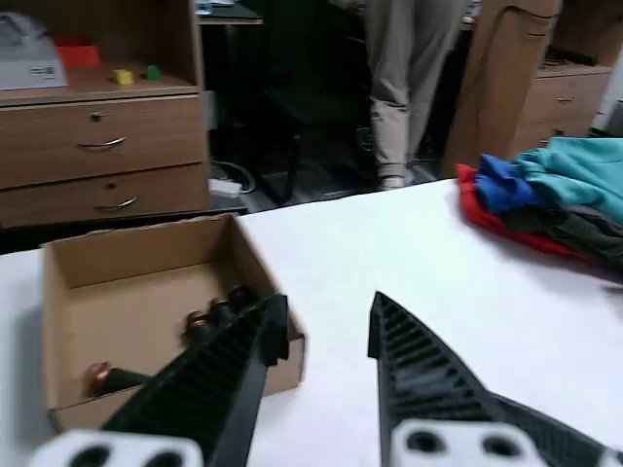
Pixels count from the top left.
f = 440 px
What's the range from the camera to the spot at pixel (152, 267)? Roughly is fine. Approximately 395 millimeters.
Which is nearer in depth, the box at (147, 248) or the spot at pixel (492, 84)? The box at (147, 248).
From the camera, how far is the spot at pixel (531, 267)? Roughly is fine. Approximately 470 millimeters.
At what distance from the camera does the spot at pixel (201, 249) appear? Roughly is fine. Approximately 406 millimeters.
